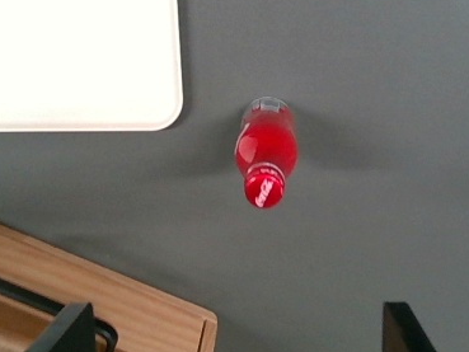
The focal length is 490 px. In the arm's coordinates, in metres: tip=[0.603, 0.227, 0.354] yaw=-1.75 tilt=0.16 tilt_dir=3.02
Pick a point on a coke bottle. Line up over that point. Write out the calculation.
Coke bottle: at (267, 154)
Spot straight below the gripper: (252, 96)
Gap right in the picture ≈ 0.013 m
Gap up in the picture ≈ -0.018 m
Picture right, in the arm's axes = (cos(yaw), sin(yaw)) = (cos(-1.75), sin(-1.75)) = (-0.178, -0.984)
Picture up, in the arm's axes = (-sin(yaw), cos(yaw)) = (0.984, -0.178)
Move = gap right × picture right + gap up × picture up = 0.013 × (-0.178, -0.984) + (-0.018) × (0.984, -0.178) = (-0.020, -0.010) m
Goal = tip + move = (0.603, 0.227) + (-0.020, -0.010) = (0.583, 0.217) m
Length of the move = √((-0.020)² + (-0.010)²) = 0.022 m
Lined up to begin with (within 0.02 m)? 0.022 ≥ 0.02, so no
